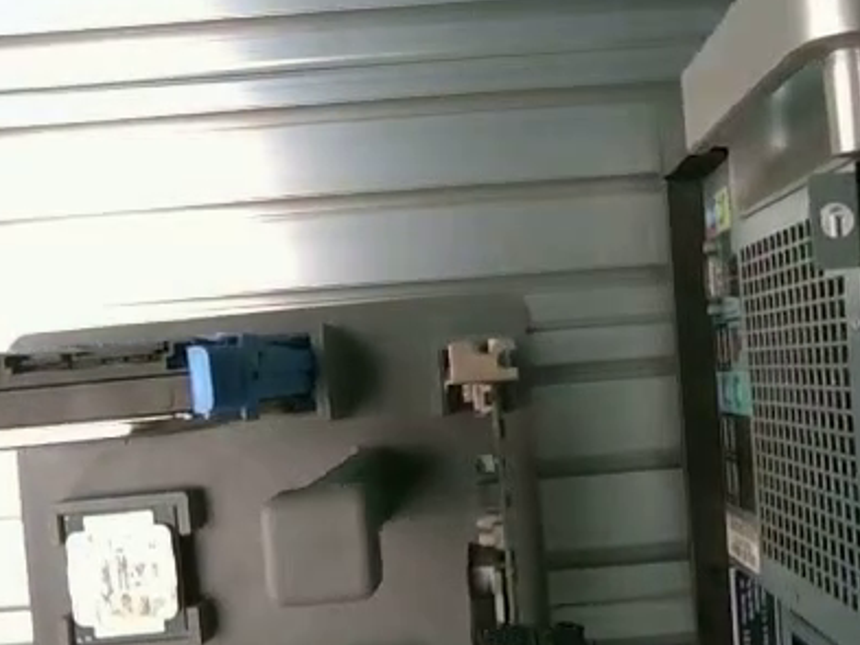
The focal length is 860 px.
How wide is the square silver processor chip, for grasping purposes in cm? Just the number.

4.4

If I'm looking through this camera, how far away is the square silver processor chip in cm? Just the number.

34.8

